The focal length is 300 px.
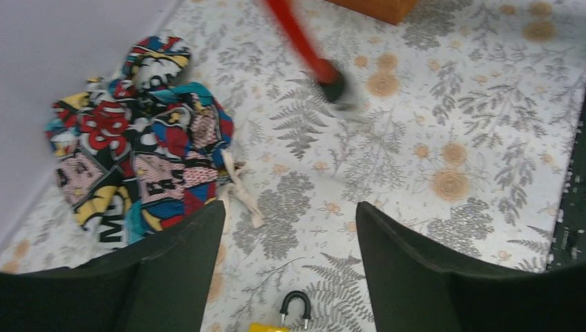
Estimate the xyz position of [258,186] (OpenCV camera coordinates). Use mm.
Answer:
(-49, 28, 420)

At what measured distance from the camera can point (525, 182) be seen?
0.34 m

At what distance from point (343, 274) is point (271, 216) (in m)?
0.12

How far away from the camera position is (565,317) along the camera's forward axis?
0.129ft

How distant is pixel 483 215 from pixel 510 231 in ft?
0.10

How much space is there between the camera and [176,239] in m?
0.09

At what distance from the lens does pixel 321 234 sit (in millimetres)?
372

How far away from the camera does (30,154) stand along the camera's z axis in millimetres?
509

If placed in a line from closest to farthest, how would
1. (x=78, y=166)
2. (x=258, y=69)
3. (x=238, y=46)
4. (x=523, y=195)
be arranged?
(x=523, y=195), (x=78, y=166), (x=258, y=69), (x=238, y=46)

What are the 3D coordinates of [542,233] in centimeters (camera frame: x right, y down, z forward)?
(26.7, 7.3, 31.4)

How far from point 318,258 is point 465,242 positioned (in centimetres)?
16.7

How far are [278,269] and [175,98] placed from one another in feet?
0.99

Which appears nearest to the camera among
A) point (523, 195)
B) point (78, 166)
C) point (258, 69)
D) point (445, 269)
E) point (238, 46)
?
point (445, 269)

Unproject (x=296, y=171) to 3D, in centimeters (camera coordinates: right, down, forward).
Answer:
(0.4, 0.8, 41.4)

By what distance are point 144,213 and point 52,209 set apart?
0.25m

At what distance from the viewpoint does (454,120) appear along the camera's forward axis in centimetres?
38.7

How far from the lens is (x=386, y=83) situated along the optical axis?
0.43 meters

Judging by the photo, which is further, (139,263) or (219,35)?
(219,35)

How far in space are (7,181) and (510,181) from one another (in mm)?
743

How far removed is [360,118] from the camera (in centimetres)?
42.1

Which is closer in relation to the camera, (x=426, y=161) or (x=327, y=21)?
(x=426, y=161)

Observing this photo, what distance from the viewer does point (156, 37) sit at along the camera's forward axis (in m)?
0.58

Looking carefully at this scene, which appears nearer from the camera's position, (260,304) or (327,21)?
(260,304)
